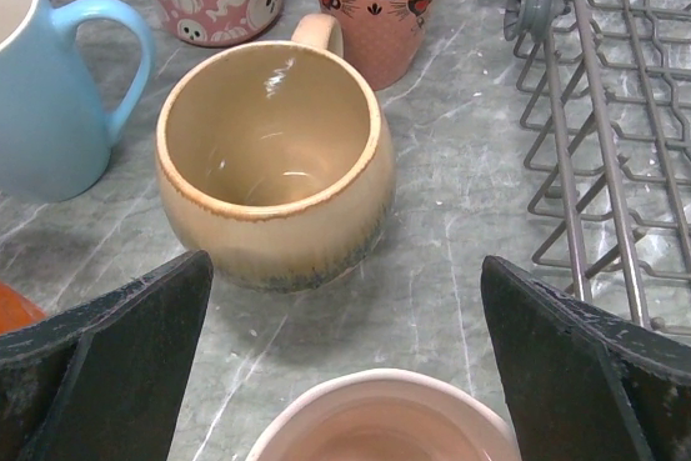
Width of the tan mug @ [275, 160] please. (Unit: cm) 8.8
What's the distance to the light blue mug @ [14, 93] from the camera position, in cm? 19.7
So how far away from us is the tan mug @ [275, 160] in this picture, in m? 0.255
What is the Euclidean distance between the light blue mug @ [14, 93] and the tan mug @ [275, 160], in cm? 11.6
